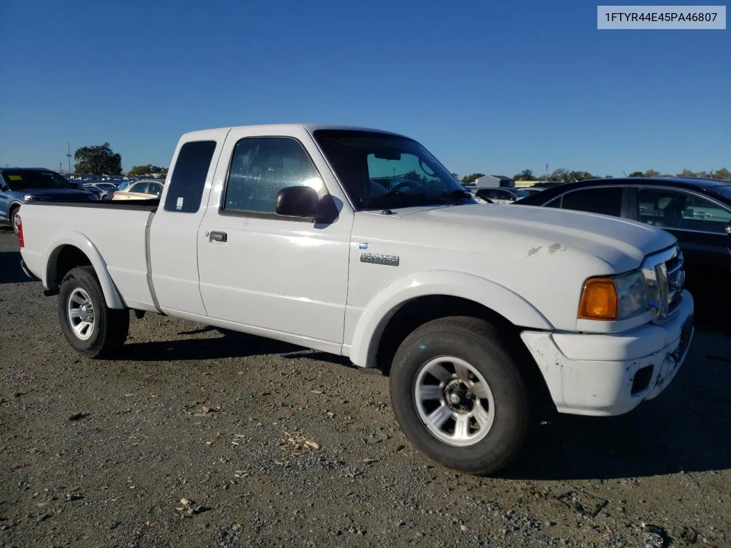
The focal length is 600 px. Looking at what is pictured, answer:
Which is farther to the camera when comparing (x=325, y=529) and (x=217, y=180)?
(x=217, y=180)

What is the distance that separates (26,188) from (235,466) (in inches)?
631

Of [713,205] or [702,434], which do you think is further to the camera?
[713,205]

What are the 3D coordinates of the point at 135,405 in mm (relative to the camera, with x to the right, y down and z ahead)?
(-1681, 958, 4418)

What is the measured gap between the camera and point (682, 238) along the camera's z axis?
6309 mm

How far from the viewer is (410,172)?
4586 mm

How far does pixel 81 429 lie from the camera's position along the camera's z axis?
3990 millimetres

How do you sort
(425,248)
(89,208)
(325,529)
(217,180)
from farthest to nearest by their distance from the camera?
(89,208), (217,180), (425,248), (325,529)

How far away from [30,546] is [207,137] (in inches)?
120

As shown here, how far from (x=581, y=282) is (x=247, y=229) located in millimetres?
2263

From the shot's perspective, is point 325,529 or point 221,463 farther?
point 221,463

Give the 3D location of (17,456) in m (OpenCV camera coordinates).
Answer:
(-2.08, 1.09, 3.61)

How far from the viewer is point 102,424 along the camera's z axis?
4078 mm

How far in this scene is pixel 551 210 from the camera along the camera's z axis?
412cm

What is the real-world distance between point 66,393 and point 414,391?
9.38ft

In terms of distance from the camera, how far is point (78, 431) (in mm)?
3963

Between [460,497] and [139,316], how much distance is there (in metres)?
3.56

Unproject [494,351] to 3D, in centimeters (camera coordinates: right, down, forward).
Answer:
(67, 40, 314)

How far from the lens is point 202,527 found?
2.87m

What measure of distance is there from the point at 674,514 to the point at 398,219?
6.94ft

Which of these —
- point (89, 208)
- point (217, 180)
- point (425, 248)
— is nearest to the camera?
point (425, 248)

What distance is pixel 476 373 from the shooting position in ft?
10.7

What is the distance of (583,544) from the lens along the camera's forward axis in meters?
2.75
